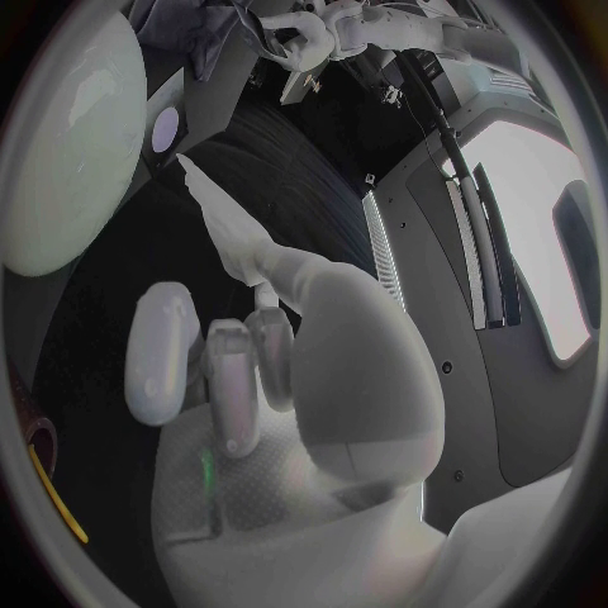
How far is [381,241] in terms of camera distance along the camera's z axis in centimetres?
188.2

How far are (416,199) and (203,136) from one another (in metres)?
2.148

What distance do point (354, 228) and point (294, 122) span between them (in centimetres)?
151.5

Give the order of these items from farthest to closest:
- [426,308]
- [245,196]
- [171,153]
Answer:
1. [426,308]
2. [245,196]
3. [171,153]

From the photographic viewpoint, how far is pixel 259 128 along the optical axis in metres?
1.286

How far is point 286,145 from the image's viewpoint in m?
1.497

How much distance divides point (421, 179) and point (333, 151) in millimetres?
1254

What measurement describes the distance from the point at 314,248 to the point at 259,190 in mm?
492

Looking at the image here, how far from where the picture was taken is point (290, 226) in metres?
1.071

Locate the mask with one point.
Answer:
(222,222)

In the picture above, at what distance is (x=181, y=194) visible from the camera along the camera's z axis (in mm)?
622

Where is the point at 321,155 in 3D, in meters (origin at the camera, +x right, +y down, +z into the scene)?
(0.309, -1.704, 2.058)

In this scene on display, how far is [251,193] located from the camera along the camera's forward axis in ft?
3.068

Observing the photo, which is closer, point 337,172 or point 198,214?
point 198,214

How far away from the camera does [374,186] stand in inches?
89.92

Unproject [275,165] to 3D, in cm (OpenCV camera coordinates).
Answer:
(-19.6, -91.9, 121.6)

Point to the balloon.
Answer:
[70, 141]

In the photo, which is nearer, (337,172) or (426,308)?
(426,308)

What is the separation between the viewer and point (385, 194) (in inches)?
81.34
